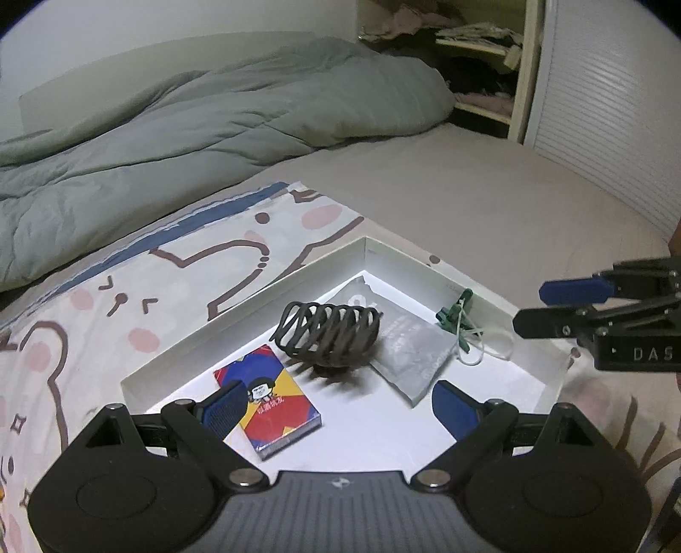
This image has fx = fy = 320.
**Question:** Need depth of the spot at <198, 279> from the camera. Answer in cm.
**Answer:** 38.3 centimetres

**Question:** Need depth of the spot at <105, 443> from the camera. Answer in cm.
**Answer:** 7.0 centimetres

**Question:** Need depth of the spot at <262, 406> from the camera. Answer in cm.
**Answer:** 24.5 centimetres

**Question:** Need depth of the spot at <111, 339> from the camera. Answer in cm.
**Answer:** 30.3 centimetres

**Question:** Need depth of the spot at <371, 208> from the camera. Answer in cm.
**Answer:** 54.2 centimetres

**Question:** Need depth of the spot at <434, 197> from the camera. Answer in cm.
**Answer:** 58.2 centimetres

